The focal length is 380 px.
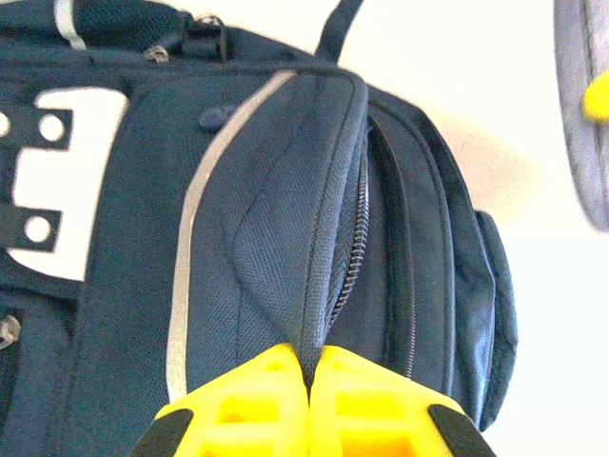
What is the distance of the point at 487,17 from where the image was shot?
36.0 cm

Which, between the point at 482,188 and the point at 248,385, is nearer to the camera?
the point at 248,385

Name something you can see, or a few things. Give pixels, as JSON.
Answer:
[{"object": "student bag", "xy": [248, 190]}]

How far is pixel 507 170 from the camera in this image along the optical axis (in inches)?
13.26

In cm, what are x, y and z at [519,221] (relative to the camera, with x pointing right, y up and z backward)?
(19.0, 0.6, -33.1)

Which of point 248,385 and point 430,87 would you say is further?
point 430,87

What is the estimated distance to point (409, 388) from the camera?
0.226 feet

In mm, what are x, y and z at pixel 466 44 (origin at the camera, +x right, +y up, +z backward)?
(154, 175, -354)

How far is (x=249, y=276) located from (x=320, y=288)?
3.2cm

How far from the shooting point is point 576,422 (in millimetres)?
308

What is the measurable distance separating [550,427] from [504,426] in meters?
0.039

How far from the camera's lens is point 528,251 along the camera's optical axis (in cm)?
32.7

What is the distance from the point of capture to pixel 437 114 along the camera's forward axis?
13.37 inches

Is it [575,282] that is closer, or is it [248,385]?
[248,385]

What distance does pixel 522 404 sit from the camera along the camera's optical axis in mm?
307

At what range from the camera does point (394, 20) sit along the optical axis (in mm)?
352
